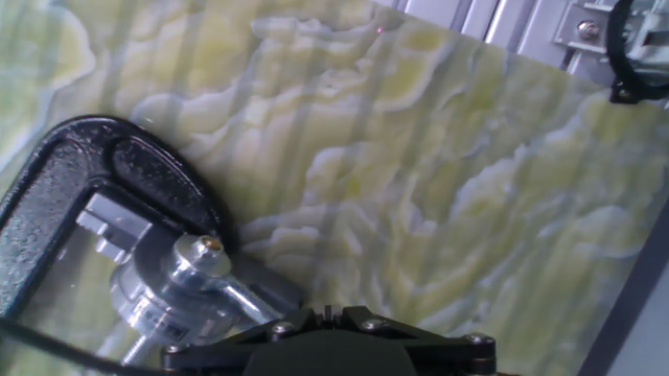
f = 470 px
[request] From the camera, how far is the block seen at (172,282)? Use m.
[reply] 0.252
[request] How far back from the lens is the point at (529,132)? Use m.
[reply] 0.321
[request] Need the farther of the point at (541,332) and the point at (65,252) from the camera.
[reply] point at (541,332)
[request] In the actual world, the block seen at (172,282) is how far from the point at (214,121)? Use m.
[reply] 0.106
[request] Need depth of the point at (133,31) from the camera. Use m.
[reply] 0.286
[request] Give the depth of the point at (214,121) relative to the camera. Use m.
[reply] 0.304
[request] How far from the camera would you say the point at (597,141) is? Use m.
[reply] 0.327
[request] Let me know the depth of the point at (338,57). Use m.
[reply] 0.299
